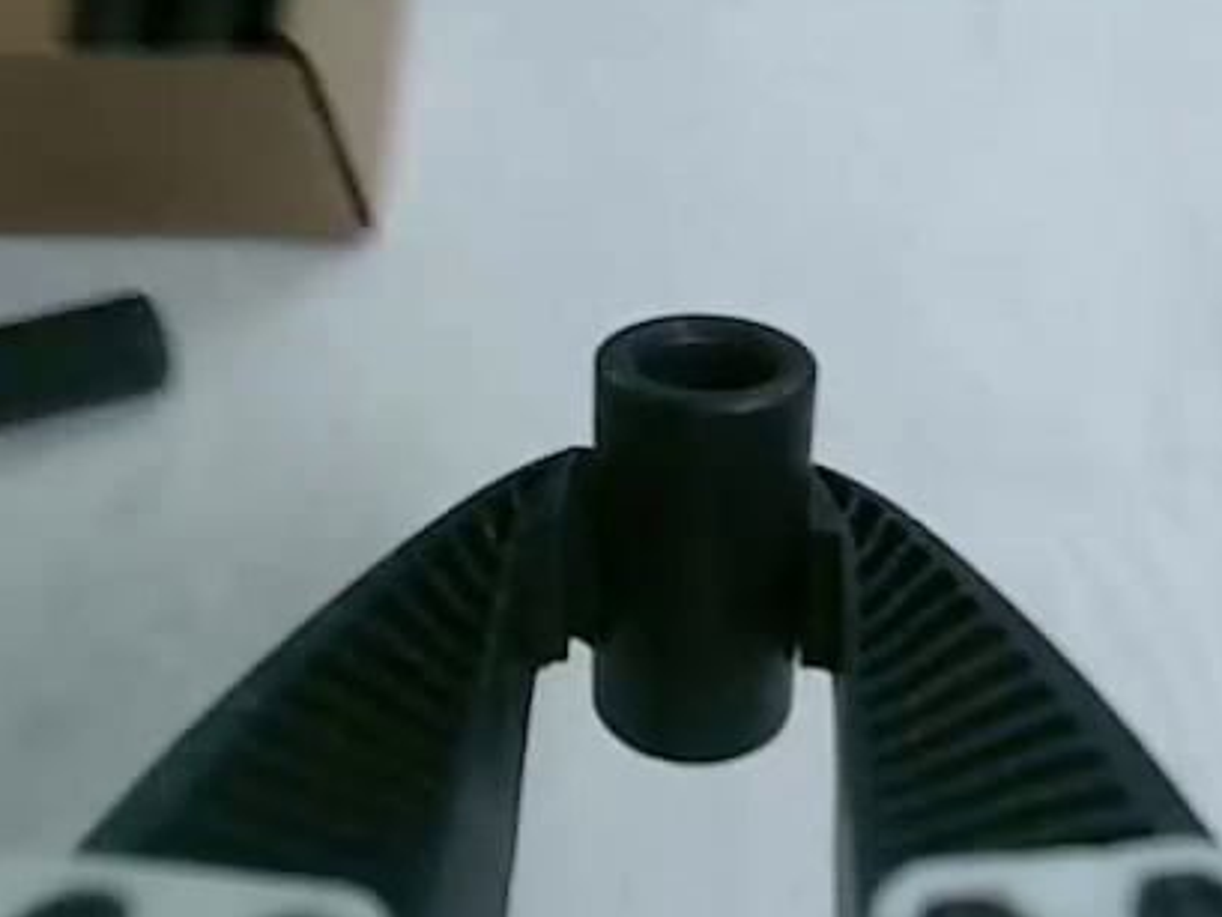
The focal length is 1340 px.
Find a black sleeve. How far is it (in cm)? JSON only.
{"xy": [700, 476], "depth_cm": 12.1}
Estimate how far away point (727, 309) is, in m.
0.250
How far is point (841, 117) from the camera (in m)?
0.274
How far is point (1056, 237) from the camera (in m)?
0.260
